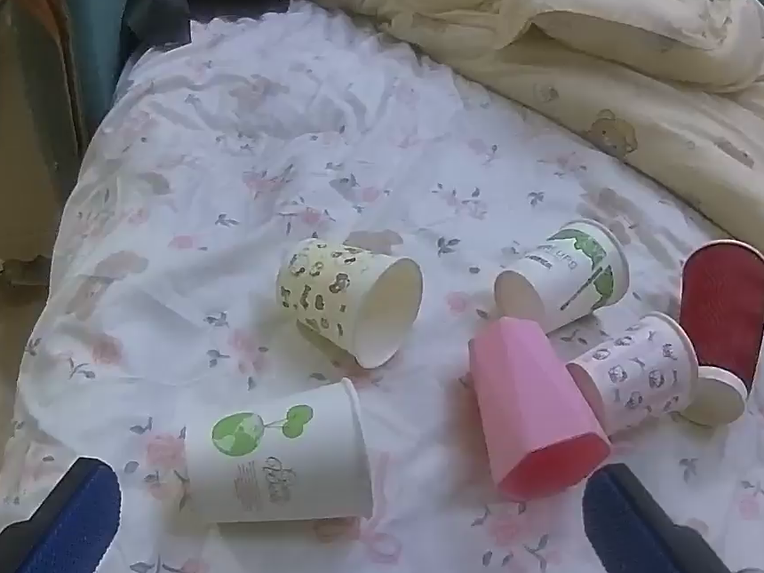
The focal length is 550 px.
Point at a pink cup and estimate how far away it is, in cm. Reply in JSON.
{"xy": [546, 442], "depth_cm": 25.3}
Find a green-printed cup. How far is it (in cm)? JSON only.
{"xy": [274, 458], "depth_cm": 23.2}
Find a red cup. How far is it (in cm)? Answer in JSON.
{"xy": [724, 278], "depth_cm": 35.0}
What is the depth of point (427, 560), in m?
0.262
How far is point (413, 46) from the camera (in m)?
0.710
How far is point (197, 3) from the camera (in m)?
0.729
